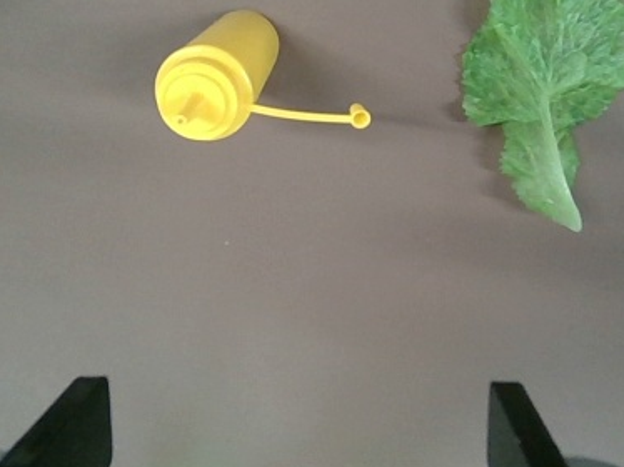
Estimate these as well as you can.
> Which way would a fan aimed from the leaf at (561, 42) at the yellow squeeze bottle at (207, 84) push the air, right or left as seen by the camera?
left
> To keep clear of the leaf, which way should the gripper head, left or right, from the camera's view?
left
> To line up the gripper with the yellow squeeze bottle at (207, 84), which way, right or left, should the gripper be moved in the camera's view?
left
